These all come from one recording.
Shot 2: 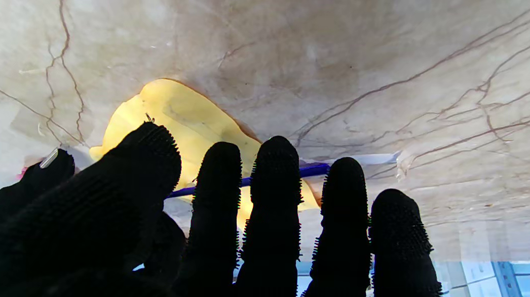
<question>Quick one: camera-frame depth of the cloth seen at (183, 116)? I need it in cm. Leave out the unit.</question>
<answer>13.7</answer>
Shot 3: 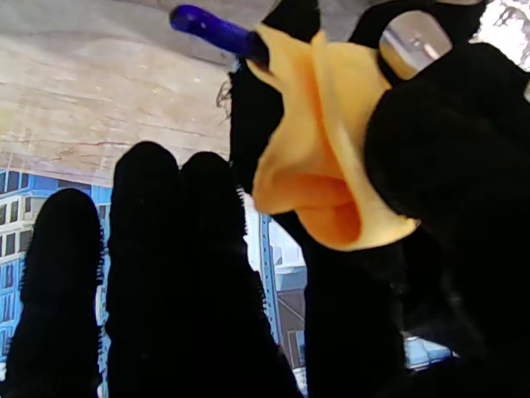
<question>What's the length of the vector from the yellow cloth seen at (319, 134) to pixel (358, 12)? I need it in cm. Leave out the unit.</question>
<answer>7.4</answer>
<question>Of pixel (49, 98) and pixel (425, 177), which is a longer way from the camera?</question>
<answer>pixel (49, 98)</answer>
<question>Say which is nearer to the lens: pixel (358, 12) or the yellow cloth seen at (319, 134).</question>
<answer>yellow cloth seen at (319, 134)</answer>
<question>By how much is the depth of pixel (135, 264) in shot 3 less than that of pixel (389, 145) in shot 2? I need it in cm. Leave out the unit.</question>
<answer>4.8</answer>
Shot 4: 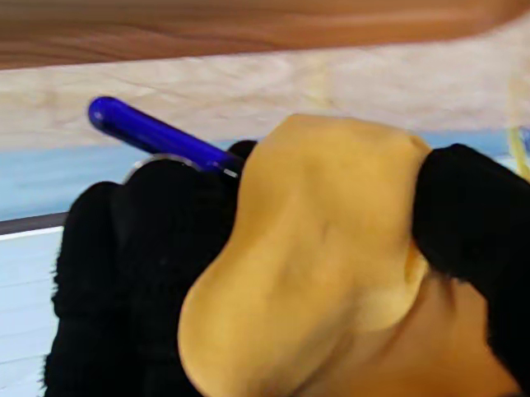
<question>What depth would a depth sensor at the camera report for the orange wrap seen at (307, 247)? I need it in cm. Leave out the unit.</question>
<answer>7.7</answer>
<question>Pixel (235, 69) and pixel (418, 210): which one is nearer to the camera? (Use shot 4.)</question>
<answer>pixel (418, 210)</answer>
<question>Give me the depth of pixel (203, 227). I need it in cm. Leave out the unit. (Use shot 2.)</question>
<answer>11.3</answer>
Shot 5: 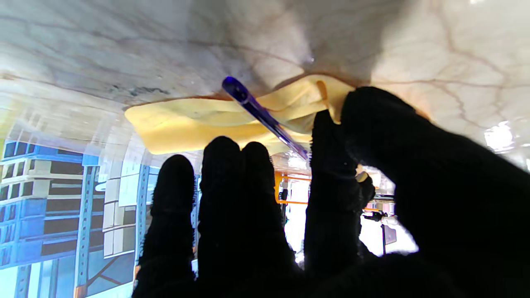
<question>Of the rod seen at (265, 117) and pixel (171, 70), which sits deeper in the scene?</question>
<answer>rod seen at (265, 117)</answer>
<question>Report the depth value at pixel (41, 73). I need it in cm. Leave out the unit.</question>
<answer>10.4</answer>
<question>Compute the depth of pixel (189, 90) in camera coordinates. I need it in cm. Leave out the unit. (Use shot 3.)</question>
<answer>20.3</answer>
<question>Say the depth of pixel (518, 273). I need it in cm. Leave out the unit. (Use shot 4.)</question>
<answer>6.3</answer>
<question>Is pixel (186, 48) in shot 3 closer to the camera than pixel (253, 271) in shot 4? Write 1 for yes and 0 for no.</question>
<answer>0</answer>
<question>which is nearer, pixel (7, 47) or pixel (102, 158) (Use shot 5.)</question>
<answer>pixel (7, 47)</answer>
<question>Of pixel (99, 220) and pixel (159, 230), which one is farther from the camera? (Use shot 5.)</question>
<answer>pixel (99, 220)</answer>
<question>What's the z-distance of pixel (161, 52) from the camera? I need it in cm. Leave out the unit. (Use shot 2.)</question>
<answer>10.5</answer>
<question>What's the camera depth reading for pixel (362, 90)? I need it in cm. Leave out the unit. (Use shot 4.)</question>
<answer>29.8</answer>
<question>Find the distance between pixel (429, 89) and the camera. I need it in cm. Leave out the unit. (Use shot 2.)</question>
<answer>10.9</answer>
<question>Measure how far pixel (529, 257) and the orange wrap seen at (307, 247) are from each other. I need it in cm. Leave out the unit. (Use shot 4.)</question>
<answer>3.4</answer>
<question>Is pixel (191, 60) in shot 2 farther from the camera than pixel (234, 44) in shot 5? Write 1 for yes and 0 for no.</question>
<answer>1</answer>
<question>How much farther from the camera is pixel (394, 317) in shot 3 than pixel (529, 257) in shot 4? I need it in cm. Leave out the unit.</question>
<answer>4.6</answer>
